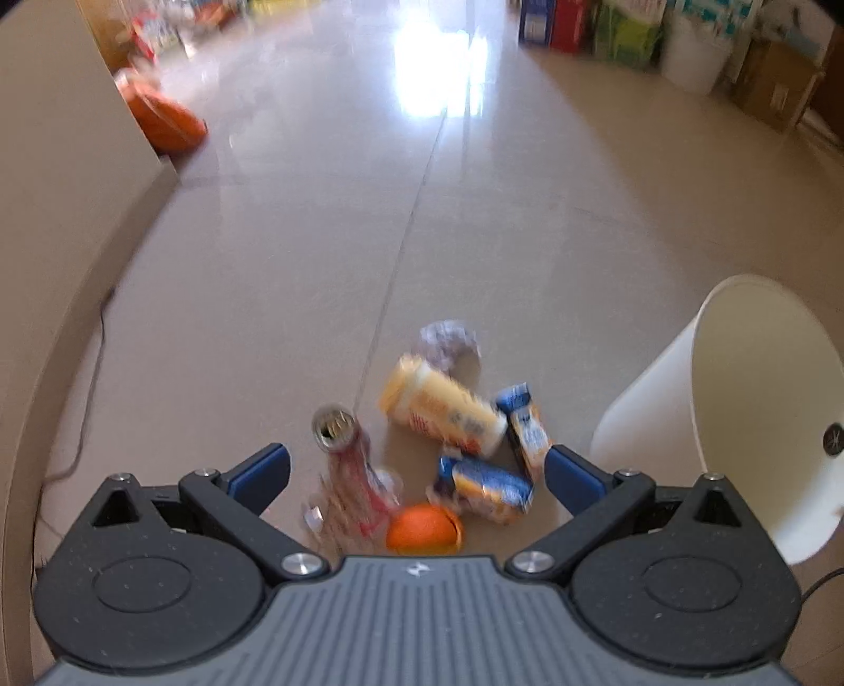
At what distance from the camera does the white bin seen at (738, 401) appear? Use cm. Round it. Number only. 35
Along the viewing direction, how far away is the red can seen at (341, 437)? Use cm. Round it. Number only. 40
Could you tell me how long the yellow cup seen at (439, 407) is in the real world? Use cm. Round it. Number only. 14
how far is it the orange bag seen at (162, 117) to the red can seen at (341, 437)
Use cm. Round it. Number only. 81
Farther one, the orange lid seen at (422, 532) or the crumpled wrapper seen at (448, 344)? crumpled wrapper
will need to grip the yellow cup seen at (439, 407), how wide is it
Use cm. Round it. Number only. 7
